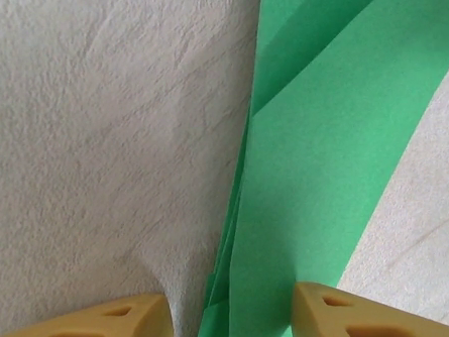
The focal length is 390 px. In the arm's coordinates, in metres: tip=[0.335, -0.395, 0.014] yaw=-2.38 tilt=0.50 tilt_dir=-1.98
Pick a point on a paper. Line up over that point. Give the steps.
Paper: pixel (375, 0)
Where the gripper would land: (221, 300)
Error right in the picture ≈ 0.030 m
Error up in the picture ≈ 0.068 m
Picture right, in the arm's axes = (cos(yaw), sin(yaw)) = (cos(-2.38), sin(-2.38)) = (-0.724, -0.690)
Picture up, in the arm's axes = (-sin(yaw), cos(yaw)) = (0.690, -0.724)
Move = error right · picture right + error up · picture up = 0.030 · (-0.724, -0.690) + 0.068 · (0.690, -0.724) = (0.025, -0.070) m
New position = tip + move = (0.335, -0.395) + (0.025, -0.070) = (0.360, -0.465) m
Length of the move = √(0.025² + (-0.070)²) = 0.074 m
Lined up already (within 0.02 m)? 0.074 ≥ 0.02, so no
